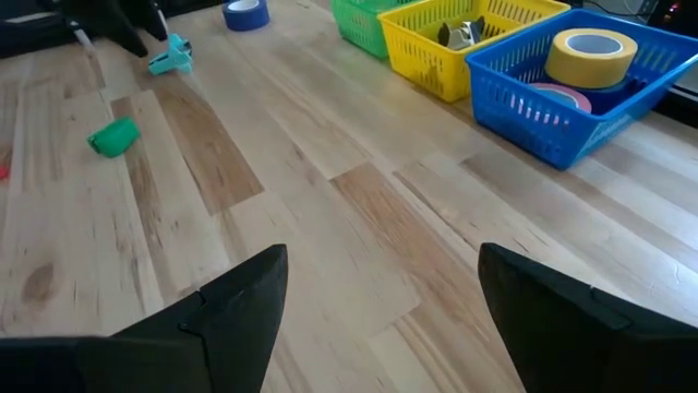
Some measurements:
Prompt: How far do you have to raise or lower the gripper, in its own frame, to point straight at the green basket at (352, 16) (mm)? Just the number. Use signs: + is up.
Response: +106

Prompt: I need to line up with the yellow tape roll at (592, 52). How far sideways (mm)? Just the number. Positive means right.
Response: +187

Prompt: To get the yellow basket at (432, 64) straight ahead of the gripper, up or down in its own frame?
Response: up

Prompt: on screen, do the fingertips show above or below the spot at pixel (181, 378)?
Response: above

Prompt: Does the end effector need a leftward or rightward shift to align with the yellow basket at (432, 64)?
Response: right

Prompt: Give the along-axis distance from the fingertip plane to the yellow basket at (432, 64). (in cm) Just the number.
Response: 24.3

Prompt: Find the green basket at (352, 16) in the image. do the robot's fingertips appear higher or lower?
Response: lower

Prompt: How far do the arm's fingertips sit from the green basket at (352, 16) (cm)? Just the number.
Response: 36.0

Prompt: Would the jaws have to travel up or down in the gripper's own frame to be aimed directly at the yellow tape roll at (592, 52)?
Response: up

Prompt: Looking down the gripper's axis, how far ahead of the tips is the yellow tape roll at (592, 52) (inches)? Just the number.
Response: 8.7

